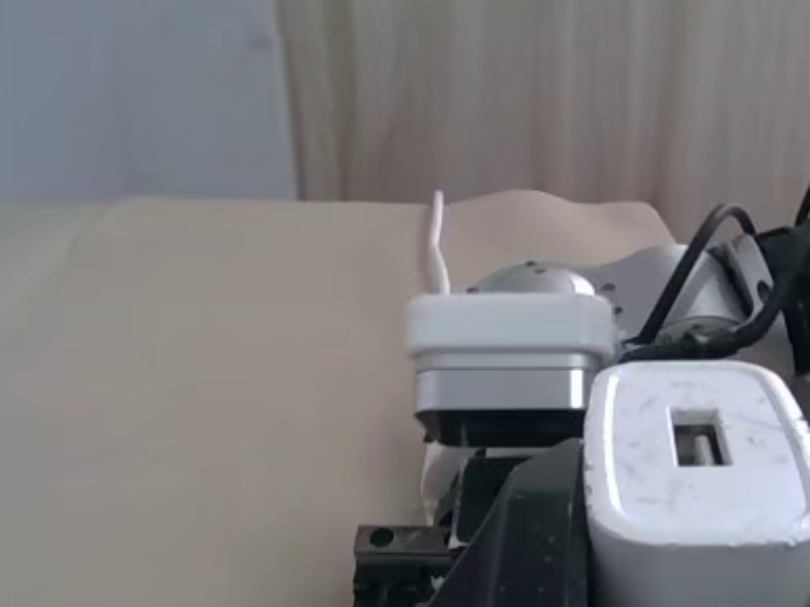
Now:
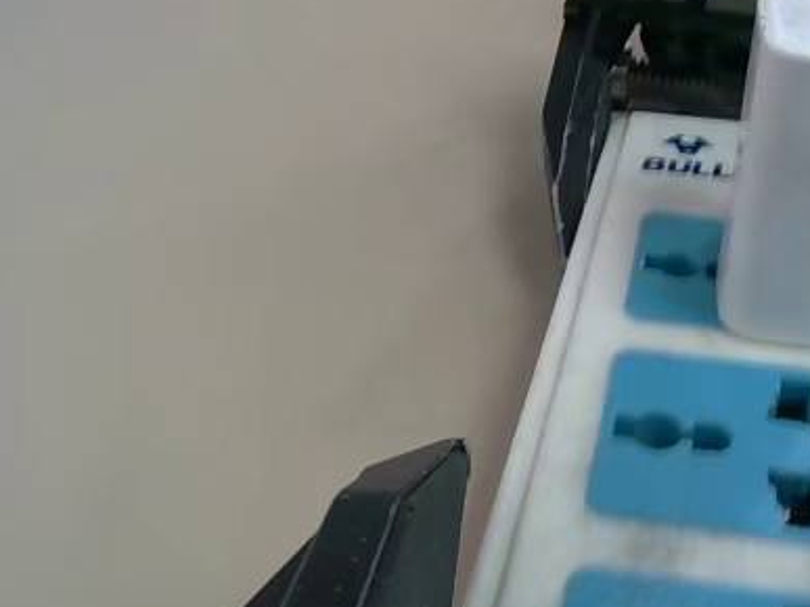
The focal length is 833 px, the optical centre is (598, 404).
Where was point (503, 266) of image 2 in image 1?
out of view
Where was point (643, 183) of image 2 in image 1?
out of view
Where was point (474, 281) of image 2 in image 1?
out of view
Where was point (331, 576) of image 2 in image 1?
on the gripper
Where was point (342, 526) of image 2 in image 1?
on the gripper
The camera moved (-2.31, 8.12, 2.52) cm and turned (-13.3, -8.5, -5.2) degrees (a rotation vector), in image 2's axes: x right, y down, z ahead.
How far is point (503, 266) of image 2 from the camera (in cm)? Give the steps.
Same point in image 1: out of view, so can't triangulate
Depth ≈ 20.5 cm
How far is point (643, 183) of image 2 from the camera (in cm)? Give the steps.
Same point in image 1: out of view, so can't triangulate
Depth ≈ 17.2 cm
